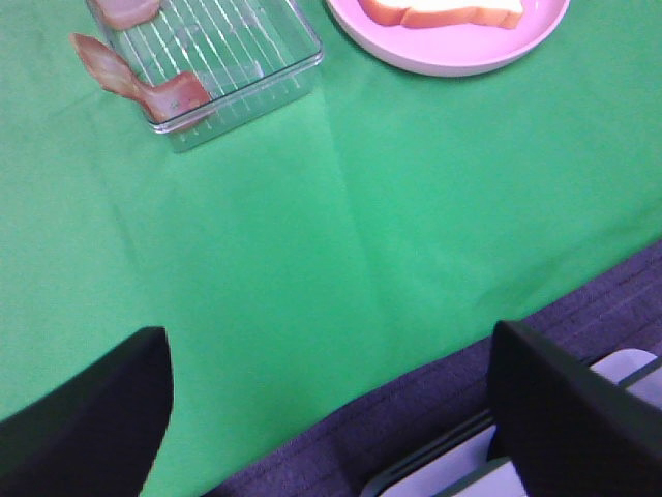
Measured along the approach axis, the fingertips are short of the orange crust located at (417, 20) by 34.7 centimeters.
The approach-axis offset between the TCP and the plate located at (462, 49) is 34.2 centimeters.
Aligning the claw with the orange crust located at (417, 20) in the end effector's frame takes 7.7 centimeters to the right and 8.1 centimeters up.
Pointing the fingers straight at the plate calls for a shift of 11.5 centimeters to the right and 5.8 centimeters up.
